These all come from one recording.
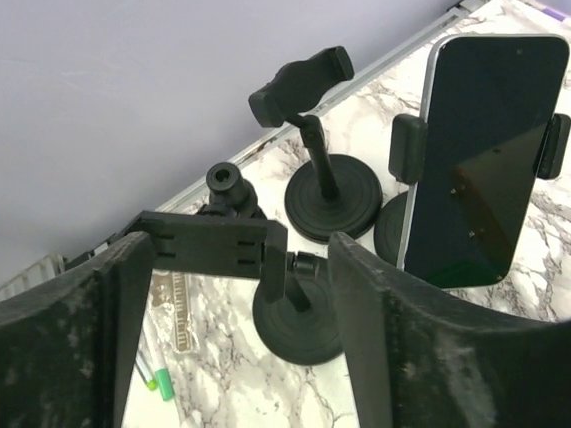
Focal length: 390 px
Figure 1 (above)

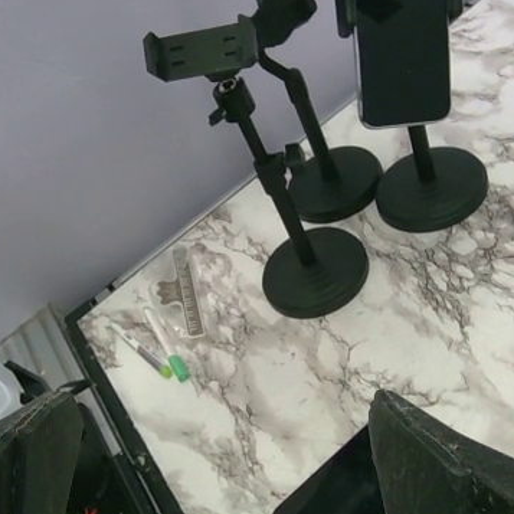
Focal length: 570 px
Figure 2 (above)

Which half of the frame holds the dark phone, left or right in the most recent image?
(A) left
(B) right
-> (B)
